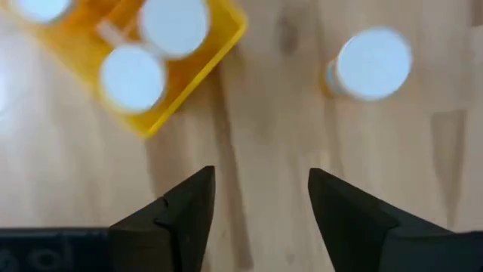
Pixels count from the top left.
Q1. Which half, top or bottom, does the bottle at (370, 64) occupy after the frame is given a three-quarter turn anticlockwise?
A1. bottom

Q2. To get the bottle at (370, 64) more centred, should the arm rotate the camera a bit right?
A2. yes

